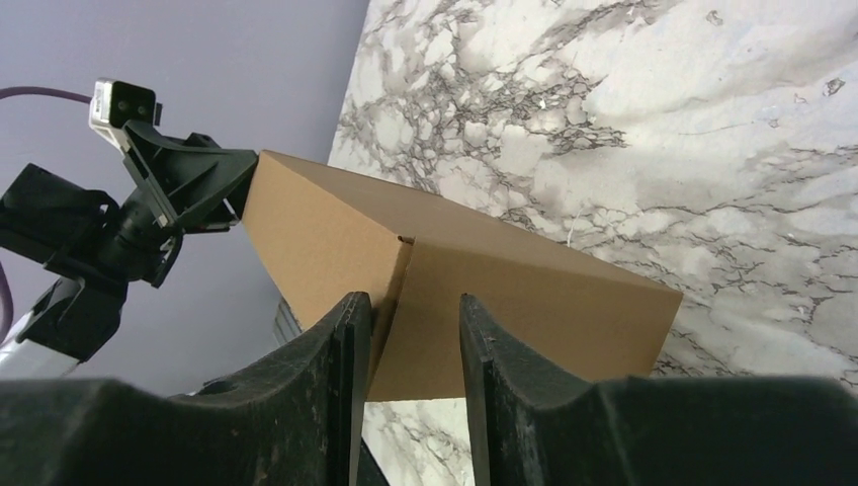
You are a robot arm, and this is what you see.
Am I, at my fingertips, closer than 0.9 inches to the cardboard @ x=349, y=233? No.
